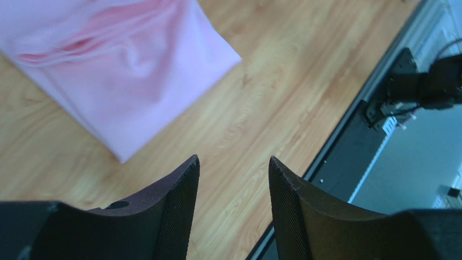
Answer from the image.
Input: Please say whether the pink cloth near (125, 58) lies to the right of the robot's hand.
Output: no
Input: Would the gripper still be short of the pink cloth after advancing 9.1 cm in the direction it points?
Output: yes
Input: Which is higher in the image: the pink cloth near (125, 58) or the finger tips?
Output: the pink cloth near (125, 58)
